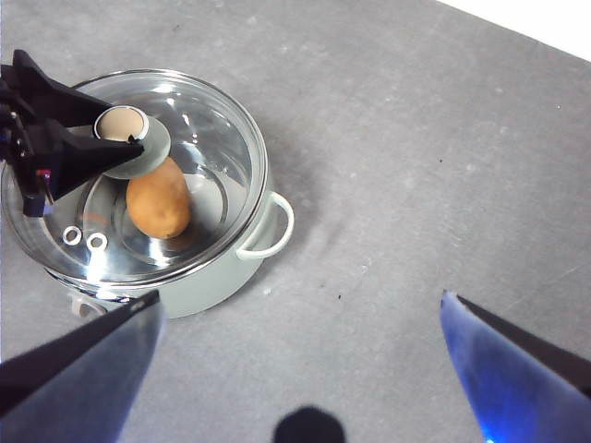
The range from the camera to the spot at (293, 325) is 479mm.
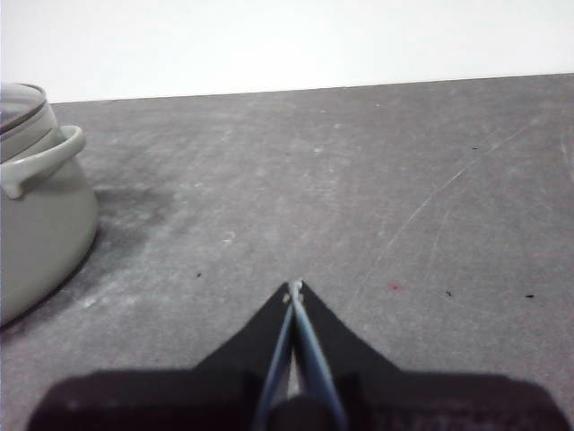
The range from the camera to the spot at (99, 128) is 691mm.
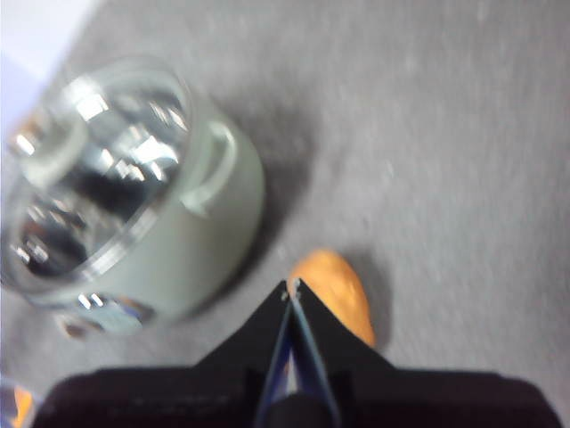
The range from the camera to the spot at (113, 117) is 428mm.
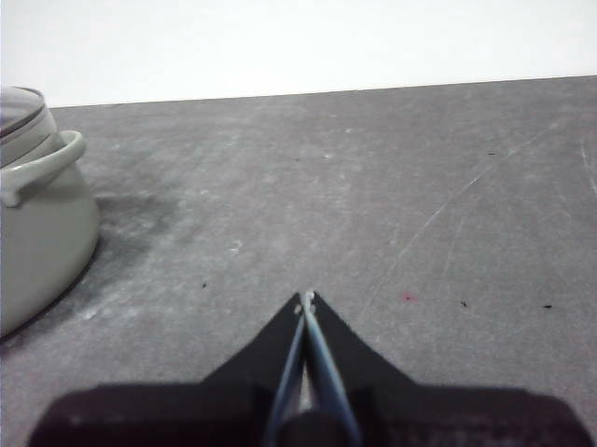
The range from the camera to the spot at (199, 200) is 459mm.
